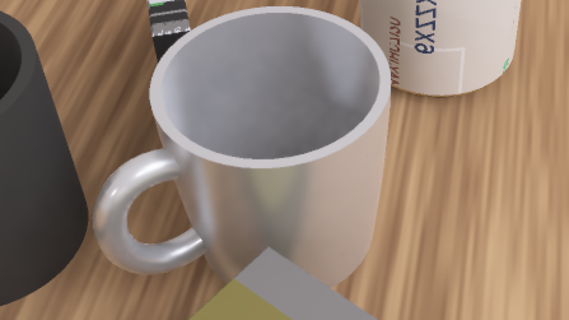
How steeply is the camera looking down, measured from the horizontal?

46°

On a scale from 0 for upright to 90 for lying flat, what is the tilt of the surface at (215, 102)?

5°

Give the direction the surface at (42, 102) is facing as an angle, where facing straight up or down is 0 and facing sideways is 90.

90°

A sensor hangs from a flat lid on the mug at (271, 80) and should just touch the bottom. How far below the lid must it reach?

63 mm

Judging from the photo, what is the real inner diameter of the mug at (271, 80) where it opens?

67 mm

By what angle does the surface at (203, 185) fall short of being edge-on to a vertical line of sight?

3°

